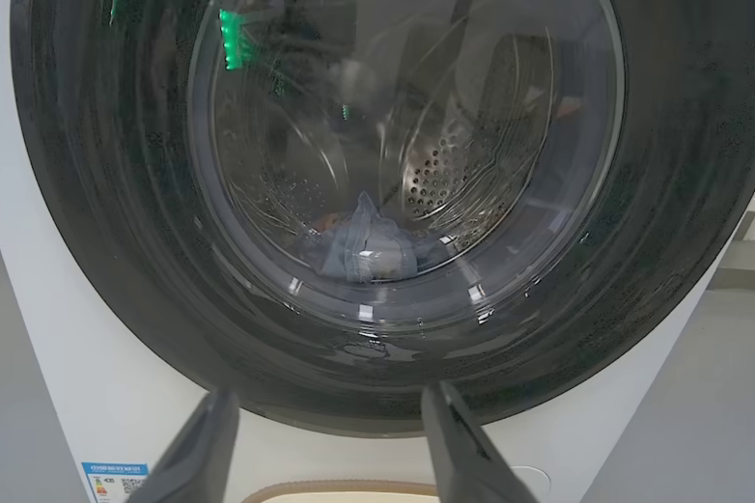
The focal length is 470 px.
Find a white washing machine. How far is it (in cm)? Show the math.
Position in the image: (304, 104)
Opposite edges: (1, 251), (720, 251)
Apparent span = 720 - 1 = 719 px
True span ≈ 51.8 cm
Depth = focal length · true span / apparent span = 470 · 51.8 / 719 = 33.9 cm
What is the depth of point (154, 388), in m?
0.419
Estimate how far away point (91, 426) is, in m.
0.443
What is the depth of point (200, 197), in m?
0.333
